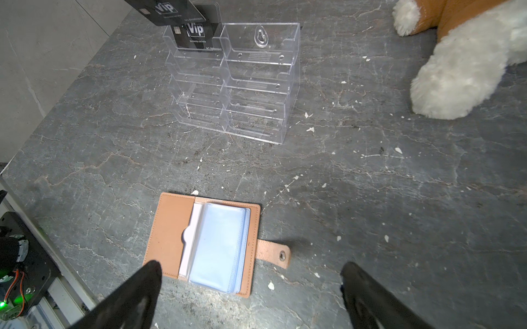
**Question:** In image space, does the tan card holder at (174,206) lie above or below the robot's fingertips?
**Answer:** above

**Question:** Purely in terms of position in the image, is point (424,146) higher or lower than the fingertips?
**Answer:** higher

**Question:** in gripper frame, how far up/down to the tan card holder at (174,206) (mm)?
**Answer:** down by 90 mm

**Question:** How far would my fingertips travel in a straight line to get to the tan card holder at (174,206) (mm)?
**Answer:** approx. 217 mm

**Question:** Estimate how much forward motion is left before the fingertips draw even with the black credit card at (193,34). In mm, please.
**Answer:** approx. 259 mm

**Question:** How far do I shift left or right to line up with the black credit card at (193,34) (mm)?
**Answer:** left by 83 mm

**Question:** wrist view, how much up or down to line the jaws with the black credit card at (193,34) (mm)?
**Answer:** up by 125 mm

